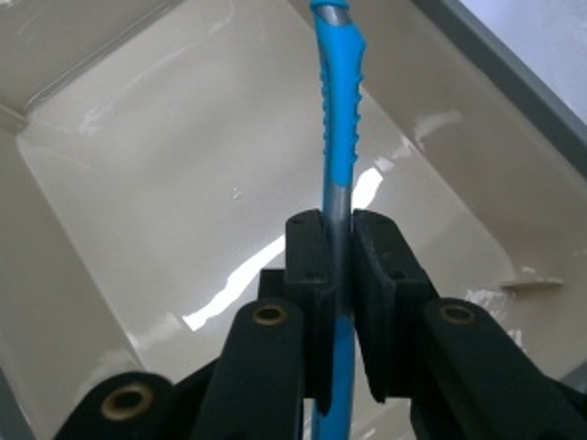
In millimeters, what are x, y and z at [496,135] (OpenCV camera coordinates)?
(73, -30, 152)

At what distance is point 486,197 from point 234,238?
0.120m

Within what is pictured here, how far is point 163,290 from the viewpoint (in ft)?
0.720

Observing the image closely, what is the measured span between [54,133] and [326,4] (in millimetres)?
216

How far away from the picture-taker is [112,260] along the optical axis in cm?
22.7

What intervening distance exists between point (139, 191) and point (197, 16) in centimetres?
10.7

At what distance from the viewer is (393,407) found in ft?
0.633

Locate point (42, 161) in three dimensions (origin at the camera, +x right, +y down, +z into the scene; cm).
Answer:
(-14.1, -3.3, 24.4)

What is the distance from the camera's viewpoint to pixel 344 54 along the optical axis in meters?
0.083

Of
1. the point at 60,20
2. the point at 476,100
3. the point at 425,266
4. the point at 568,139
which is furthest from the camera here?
the point at 60,20

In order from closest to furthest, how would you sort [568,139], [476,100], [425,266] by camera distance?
[568,139]
[476,100]
[425,266]

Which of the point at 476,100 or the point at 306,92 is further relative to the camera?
the point at 306,92

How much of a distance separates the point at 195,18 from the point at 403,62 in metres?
0.134

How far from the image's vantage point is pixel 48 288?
19.2cm

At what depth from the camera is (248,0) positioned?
0.245 m

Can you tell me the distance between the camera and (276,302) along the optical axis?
0.242 ft

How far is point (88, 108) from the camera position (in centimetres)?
24.5

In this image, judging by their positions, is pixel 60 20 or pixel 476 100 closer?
pixel 476 100

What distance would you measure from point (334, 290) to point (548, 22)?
8.94 inches

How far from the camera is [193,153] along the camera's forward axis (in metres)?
0.231

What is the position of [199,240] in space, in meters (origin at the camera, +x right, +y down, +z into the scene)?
(-0.048, 0.011, 0.221)

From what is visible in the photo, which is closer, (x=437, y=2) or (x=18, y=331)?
(x=437, y=2)

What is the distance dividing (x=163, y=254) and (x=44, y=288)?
55 millimetres
